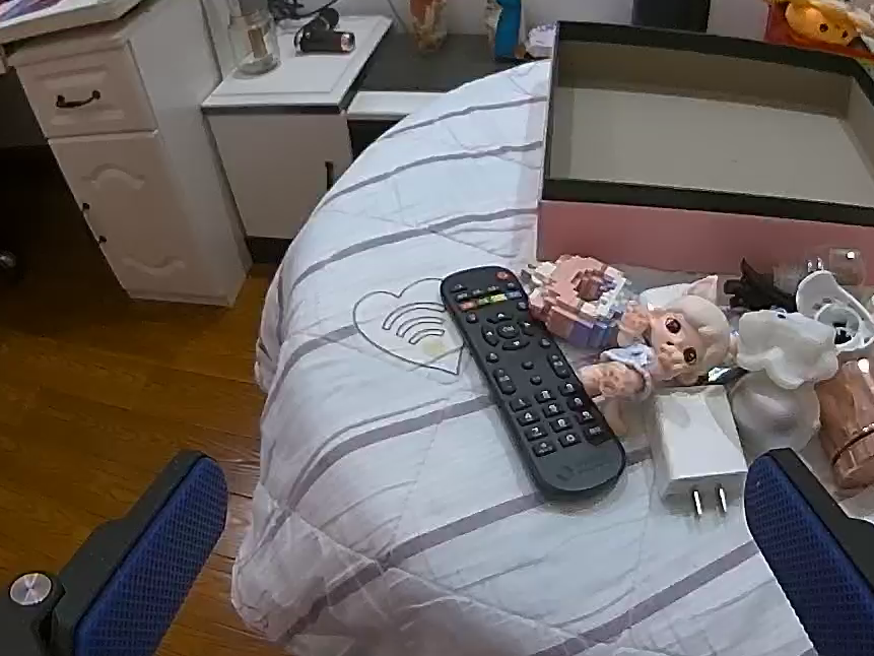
In the picture, would the box at pixel <700, 153> be moved right or left to get to the quilted cover at pixel <402, 552>?
left
Which side of the image would the black remote control move toward on its way to the quilted cover at pixel <402, 552>, the left or the right?
left
Is the quilted cover at pixel <402, 552> a place that the box at pixel <700, 153> reaches by moving closer to the camera or farther from the camera?
closer
